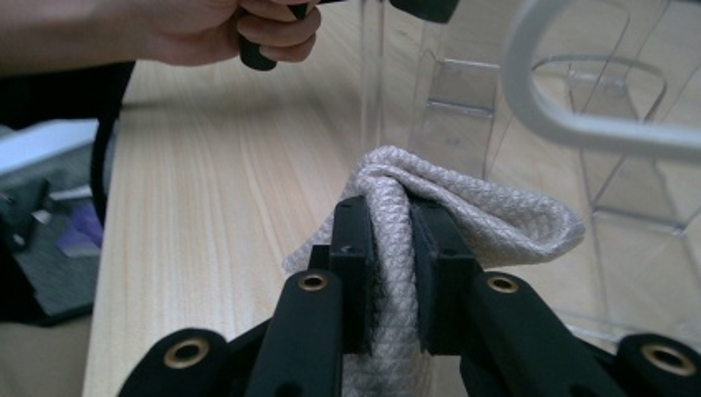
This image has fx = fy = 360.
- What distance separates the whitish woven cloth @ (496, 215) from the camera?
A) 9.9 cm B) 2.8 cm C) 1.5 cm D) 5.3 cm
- A
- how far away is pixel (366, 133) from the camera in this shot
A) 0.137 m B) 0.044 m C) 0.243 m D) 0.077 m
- C
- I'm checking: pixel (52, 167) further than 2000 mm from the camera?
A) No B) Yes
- A
